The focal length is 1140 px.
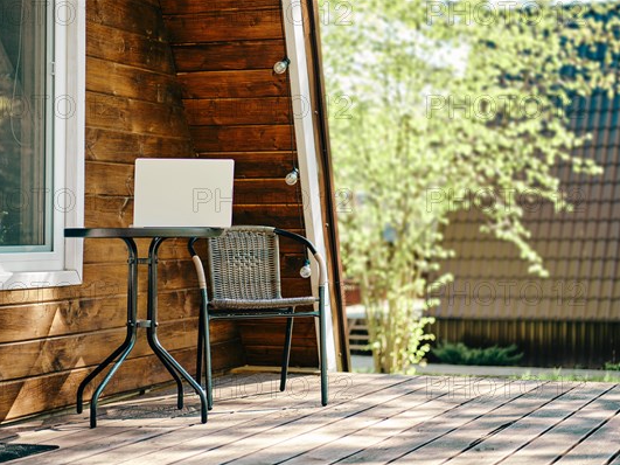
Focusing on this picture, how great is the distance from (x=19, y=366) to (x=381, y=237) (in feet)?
22.6

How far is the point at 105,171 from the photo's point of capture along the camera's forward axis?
474 cm

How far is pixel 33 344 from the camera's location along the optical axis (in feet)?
13.9

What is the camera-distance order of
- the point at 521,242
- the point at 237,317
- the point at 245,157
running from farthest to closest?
the point at 521,242
the point at 245,157
the point at 237,317

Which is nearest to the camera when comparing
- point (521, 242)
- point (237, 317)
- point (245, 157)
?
point (237, 317)

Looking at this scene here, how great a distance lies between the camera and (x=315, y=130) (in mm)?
5274

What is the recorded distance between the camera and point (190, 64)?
5.21 meters

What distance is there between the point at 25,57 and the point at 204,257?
1.53m

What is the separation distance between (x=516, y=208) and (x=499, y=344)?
1.44 metres

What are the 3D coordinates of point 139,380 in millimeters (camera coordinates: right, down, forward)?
(-745, 645, 4967)

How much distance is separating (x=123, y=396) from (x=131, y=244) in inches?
38.0

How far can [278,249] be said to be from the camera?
5.15 metres

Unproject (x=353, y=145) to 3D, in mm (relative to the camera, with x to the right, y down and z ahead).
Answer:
(400, -806, 10540)

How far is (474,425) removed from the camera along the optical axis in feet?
13.3

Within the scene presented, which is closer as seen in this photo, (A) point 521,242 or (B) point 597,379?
(B) point 597,379

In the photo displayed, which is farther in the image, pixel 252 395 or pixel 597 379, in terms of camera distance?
pixel 597 379

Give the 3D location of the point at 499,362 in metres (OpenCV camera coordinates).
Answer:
(1.89, 1.30, 11.36)

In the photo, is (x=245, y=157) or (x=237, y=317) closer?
(x=237, y=317)

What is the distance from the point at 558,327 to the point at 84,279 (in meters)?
7.69

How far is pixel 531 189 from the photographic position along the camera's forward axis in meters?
11.4

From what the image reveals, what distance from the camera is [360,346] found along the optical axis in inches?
446

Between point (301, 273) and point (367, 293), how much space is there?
209 inches

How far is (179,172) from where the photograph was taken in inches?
170
